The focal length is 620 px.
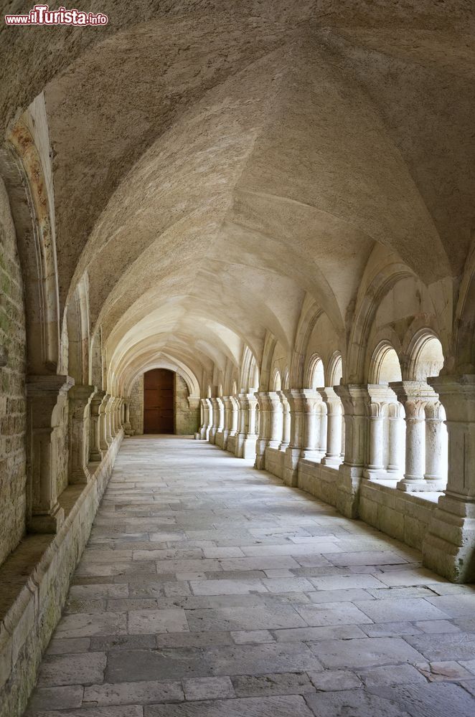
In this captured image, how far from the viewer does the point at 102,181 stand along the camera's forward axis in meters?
4.82

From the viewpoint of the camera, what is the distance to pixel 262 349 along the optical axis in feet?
48.2

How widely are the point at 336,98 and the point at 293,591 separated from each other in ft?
13.0

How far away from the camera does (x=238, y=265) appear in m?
10.6

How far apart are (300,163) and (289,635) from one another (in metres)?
4.16

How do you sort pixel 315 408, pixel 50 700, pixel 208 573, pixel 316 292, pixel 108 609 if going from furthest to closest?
pixel 315 408, pixel 316 292, pixel 208 573, pixel 108 609, pixel 50 700

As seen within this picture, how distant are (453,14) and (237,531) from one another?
5.85m

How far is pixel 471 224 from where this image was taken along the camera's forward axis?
5535mm

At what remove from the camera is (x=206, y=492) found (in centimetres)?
1081

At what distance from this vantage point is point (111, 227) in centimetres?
580

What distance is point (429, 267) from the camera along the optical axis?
6.19 m

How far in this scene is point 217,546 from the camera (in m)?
6.73

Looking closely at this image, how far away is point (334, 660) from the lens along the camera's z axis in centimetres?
380

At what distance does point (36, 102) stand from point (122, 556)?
4310mm

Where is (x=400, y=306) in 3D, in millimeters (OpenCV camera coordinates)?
(1990, -637, 7609)

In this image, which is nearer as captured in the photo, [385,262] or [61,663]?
[61,663]

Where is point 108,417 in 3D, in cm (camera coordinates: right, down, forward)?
(-319, 146, 1538)

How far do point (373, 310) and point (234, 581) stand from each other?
4341mm

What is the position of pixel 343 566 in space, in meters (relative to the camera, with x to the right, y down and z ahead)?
(1.01, 1.99, 5.95)

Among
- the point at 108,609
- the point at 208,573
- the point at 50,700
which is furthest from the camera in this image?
the point at 208,573

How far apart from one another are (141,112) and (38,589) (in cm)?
318

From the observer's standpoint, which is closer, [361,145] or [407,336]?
[361,145]

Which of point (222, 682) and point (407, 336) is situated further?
point (407, 336)
